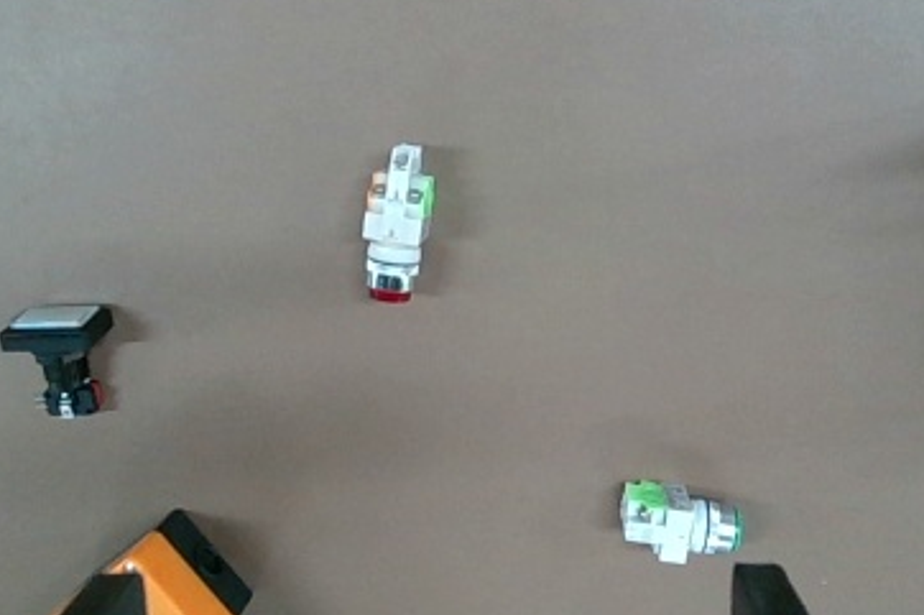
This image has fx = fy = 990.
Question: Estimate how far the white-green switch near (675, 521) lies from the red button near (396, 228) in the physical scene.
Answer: 21.3 cm

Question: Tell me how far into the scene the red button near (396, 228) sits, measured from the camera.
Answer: 51.0 cm

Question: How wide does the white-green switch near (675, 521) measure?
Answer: 3.7 cm

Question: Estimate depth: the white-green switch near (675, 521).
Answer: 52.1 cm

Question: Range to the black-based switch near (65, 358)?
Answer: 53.6 cm

